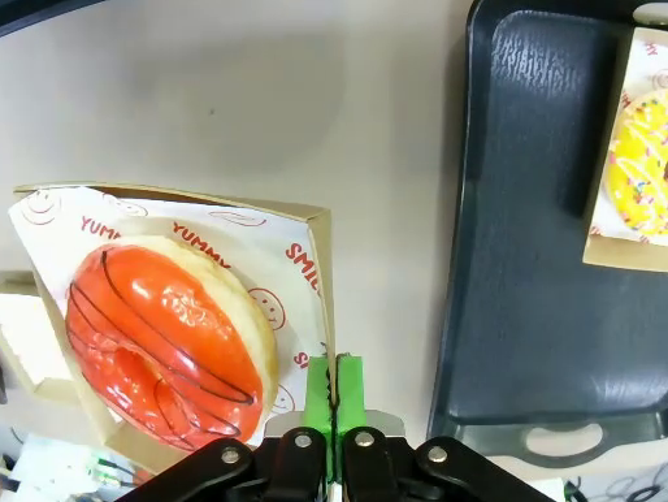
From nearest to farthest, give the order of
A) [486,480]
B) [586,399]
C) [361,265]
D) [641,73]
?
[486,480] < [641,73] < [361,265] < [586,399]

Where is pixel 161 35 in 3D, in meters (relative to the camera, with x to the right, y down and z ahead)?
(-0.102, -0.129, 0.247)

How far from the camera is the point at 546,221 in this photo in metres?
0.28

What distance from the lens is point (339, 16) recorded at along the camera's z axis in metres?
0.24

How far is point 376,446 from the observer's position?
97 millimetres

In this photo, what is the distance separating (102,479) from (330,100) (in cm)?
84.9

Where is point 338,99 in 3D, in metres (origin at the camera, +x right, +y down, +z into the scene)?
(0.003, -0.088, 0.262)

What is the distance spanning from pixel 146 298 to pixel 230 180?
17.4 centimetres

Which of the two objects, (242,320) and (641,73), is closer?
(242,320)

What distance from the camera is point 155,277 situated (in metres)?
0.14

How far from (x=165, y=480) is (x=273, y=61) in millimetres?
230

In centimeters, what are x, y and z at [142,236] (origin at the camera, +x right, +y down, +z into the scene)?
(-6.1, -0.5, 14.1)

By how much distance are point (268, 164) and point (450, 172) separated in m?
0.11

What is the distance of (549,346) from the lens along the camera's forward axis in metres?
0.34

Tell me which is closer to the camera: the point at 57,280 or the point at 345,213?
the point at 57,280

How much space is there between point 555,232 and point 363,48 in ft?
0.56

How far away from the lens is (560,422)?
39.7 centimetres

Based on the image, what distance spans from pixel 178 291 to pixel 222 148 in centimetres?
17.1

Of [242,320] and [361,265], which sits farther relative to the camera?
[361,265]

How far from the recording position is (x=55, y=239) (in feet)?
0.49

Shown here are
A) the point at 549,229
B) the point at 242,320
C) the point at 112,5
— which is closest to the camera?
the point at 242,320

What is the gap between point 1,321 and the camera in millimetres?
371

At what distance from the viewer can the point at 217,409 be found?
14.8cm
